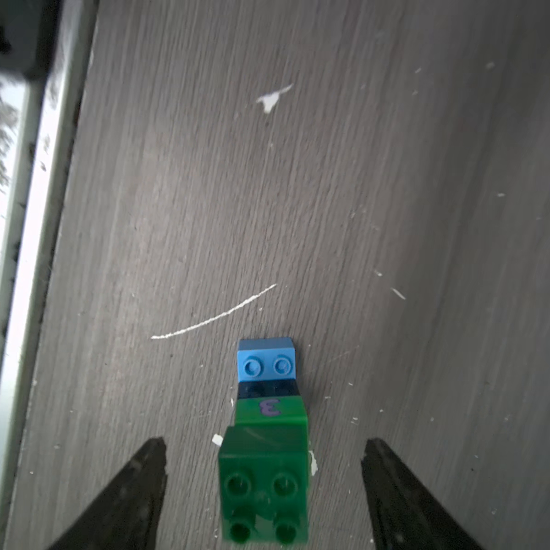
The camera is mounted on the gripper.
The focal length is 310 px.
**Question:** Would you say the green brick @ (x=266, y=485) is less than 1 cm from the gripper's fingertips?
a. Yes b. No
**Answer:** b

